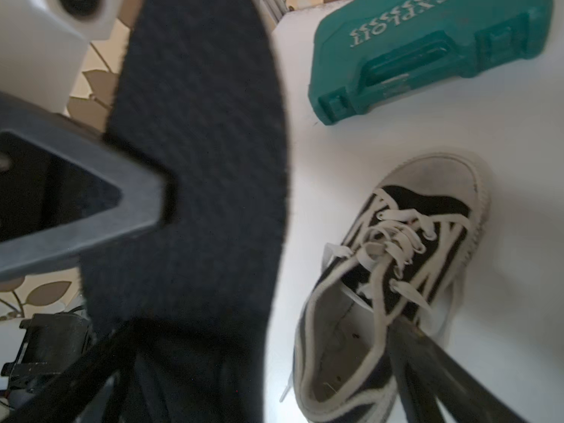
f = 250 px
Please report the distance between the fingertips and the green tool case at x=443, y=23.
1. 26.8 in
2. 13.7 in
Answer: 2
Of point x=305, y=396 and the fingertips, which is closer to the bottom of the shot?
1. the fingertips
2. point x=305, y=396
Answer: 2
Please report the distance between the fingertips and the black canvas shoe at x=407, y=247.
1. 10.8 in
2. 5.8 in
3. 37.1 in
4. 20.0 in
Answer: 2
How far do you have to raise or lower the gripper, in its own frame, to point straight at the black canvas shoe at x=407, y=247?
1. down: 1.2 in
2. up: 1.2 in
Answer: 1
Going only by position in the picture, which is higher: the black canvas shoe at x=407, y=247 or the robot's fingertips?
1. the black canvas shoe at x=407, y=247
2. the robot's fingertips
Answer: 1
